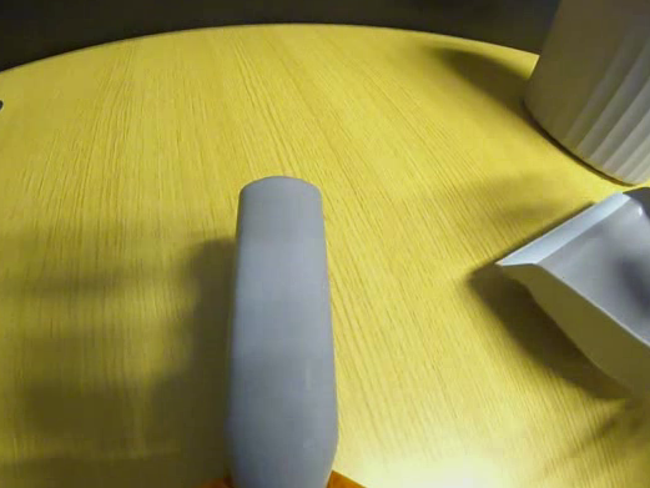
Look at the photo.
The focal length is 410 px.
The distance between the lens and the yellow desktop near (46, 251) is 7 in.
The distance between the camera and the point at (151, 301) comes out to 7 in.
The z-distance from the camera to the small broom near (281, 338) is 5 in.
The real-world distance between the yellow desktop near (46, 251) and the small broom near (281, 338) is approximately 7 in.
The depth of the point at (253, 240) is 6 in.
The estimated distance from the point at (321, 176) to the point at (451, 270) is 4 in.
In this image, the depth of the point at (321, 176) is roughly 10 in.
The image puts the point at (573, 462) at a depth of 6 in.
